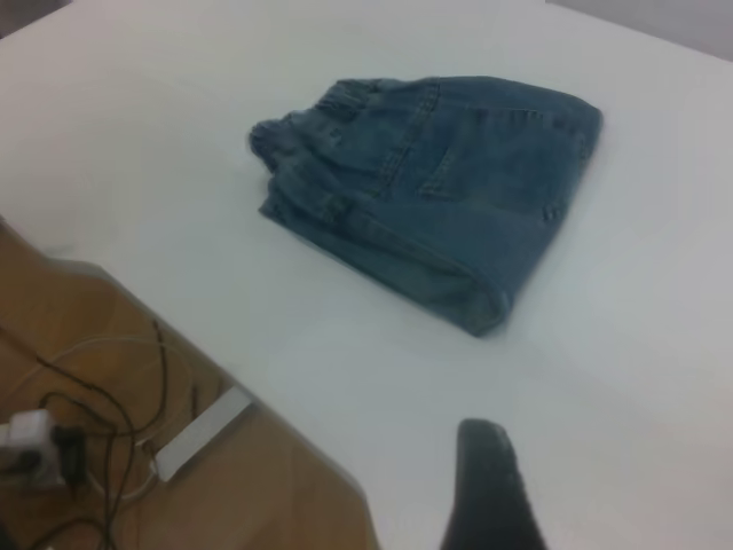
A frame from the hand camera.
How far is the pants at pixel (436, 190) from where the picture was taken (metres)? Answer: 0.591 m.
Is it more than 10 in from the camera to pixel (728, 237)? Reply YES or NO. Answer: YES.
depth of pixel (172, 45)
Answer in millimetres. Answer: 806 mm.
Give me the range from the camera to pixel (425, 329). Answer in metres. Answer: 0.514 m.
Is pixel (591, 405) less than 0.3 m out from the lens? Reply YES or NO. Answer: NO.
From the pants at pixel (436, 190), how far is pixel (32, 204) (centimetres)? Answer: 37.8 cm.
